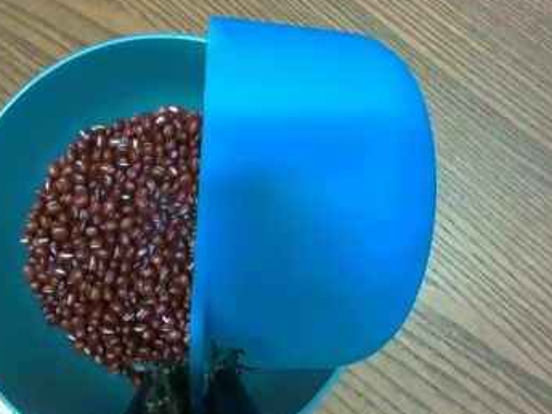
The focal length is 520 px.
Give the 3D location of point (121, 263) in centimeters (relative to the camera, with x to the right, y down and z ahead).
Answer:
(-7.4, 2.7, 24.1)

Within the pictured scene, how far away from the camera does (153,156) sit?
24.6 centimetres

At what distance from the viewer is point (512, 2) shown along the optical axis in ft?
1.037

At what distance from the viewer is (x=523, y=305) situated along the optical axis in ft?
0.979

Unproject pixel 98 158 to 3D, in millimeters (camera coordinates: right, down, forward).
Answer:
(-86, -24, 242)

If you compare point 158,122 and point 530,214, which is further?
point 530,214

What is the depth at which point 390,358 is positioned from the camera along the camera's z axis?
29.3 cm

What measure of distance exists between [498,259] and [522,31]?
0.429ft

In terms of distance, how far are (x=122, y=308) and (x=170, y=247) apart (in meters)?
0.037

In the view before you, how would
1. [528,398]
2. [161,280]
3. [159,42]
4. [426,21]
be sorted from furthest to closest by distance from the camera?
1. [426,21]
2. [528,398]
3. [161,280]
4. [159,42]

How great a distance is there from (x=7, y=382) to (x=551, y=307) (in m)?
0.272

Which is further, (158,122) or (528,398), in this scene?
(528,398)

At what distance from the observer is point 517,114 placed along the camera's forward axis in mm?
309

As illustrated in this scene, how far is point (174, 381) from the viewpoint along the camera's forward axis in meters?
0.081

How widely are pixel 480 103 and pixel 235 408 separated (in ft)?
0.915

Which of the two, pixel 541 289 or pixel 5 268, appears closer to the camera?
pixel 5 268

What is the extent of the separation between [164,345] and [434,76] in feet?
0.692

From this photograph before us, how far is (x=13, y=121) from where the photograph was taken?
0.672 feet

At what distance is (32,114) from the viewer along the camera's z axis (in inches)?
8.30

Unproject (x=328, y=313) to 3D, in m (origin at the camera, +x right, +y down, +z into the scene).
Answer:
(0.009, 0.020, 0.099)

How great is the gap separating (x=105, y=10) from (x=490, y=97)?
0.233m

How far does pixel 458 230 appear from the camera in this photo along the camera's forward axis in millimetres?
302

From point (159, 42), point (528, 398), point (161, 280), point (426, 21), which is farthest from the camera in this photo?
point (426, 21)
